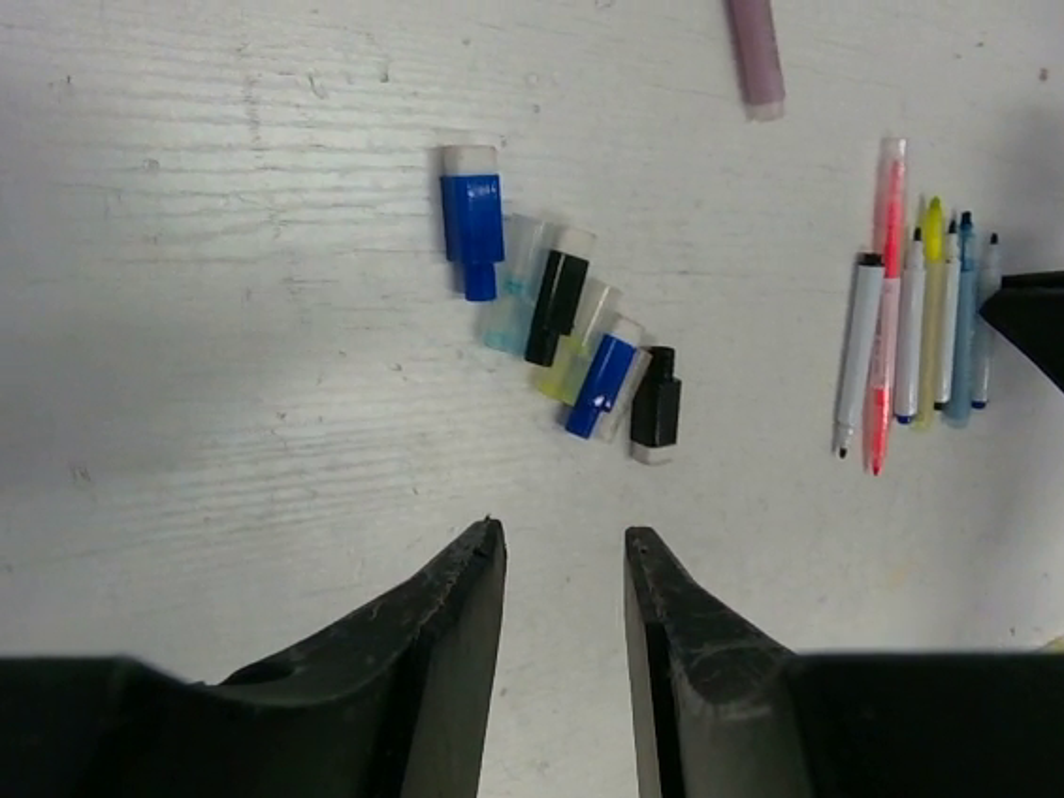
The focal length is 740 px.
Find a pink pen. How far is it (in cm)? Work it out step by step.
Position in the image: (893, 170)
Edge pixels: (879, 473), (894, 140)
Span in pixels = √((894 - 879)² + (473 - 140)²) = 333 px
Actual span ≈ 14.3 cm
Distance from the camera = focal length · actual span / span in pixels = 740 · 14.3 / 333 = 31.8 cm
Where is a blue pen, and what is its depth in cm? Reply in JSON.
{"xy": [955, 413], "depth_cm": 36.7}
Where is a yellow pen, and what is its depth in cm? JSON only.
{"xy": [935, 221], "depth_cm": 31.2}
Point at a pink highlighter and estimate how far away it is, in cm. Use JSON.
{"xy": [756, 38], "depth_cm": 23.1}
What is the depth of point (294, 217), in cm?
18.0
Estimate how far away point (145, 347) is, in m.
0.171
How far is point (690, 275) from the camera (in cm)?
25.4
